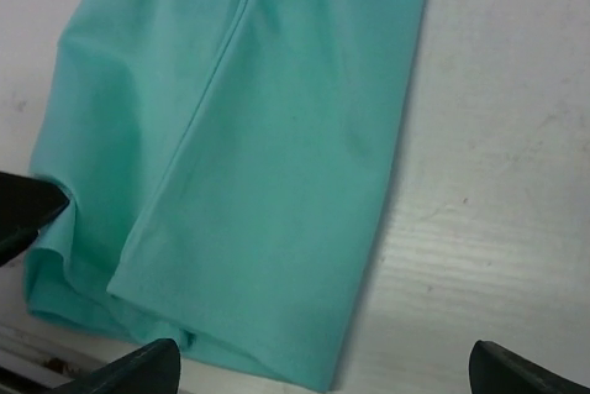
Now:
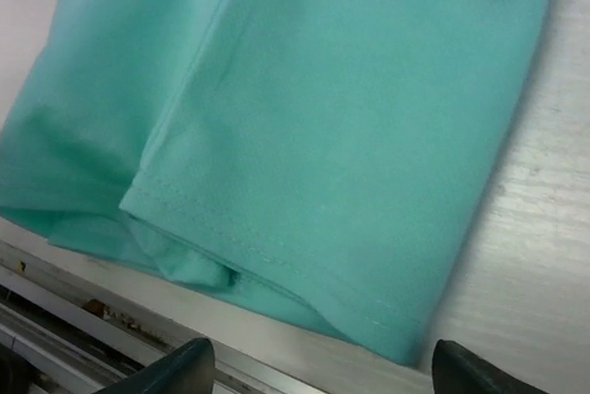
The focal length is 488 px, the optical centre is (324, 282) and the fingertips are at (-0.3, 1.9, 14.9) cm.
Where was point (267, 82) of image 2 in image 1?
[214, 198]
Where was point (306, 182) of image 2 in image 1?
[246, 269]
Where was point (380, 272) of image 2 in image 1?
[299, 330]
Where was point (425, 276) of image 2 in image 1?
[330, 331]
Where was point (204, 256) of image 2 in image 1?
[170, 324]
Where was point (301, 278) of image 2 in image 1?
[243, 336]
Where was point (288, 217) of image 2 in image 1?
[233, 294]
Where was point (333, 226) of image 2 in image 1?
[266, 299]
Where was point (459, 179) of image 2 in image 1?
[347, 267]
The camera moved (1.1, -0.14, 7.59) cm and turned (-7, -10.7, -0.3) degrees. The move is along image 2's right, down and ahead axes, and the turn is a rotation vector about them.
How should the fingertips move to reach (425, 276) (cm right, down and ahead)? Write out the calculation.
Same point in image 1: (330, 331)
Lens distortion: small
Without the rotation = (330, 331) rotated by (7, 10.7, 0.3) degrees = (422, 272)
Disparity in y = 272 - 276 = -4 px, too small to triangulate
Depth by eye ~ 14.6 cm
Right of the camera = (x - centre x) * depth / focal length = (425 - 324) * 14.6 / 488 = 3.0 cm
Down from the camera = (y - centre y) * depth / focal length = (276 - 282) * 14.6 / 488 = -0.2 cm
Offset = (right, down, depth) - fingertips = (3.0, -0.2, 14.6) - (-0.3, 1.9, 14.9) = (3.3, -2.1, -0.3) cm
Between the fingers? maybe
